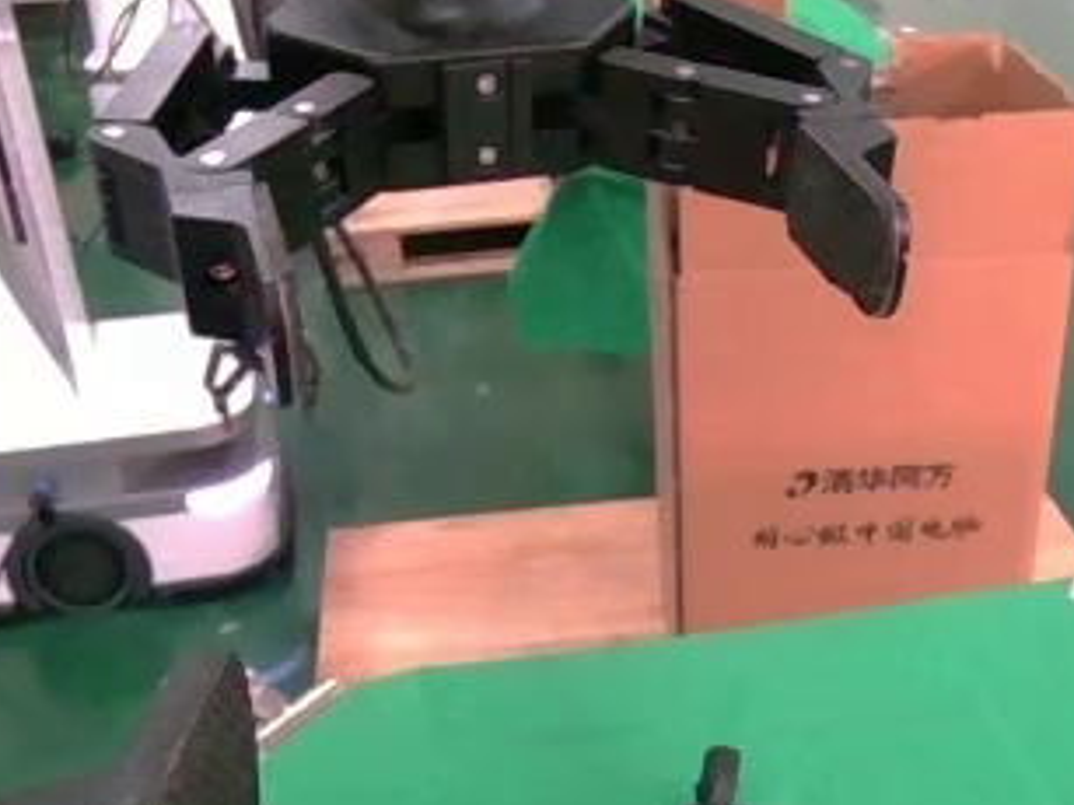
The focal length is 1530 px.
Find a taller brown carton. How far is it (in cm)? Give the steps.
Position in the image: (865, 428)
Endpoints: (669, 334), (1065, 334)
Size in pixels = 1065 - 669 = 396 px
Actual size ≈ 37.4 cm
Depth = focal length × actual size / size in pixels = 1530 × 37.4 / 396 = 144.5 cm
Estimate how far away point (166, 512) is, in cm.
209.6
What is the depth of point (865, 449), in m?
1.507
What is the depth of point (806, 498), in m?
1.540
